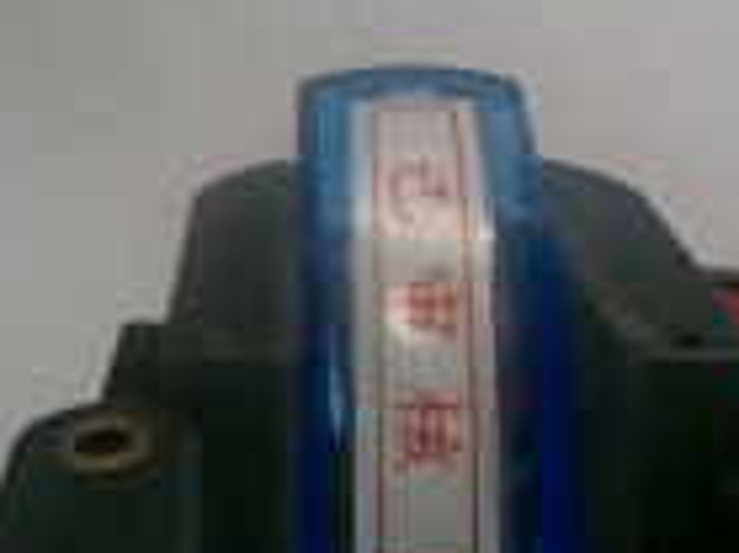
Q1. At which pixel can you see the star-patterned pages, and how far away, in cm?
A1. Star-patterned pages not found

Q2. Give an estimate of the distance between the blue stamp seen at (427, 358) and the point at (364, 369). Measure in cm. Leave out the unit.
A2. 0.5

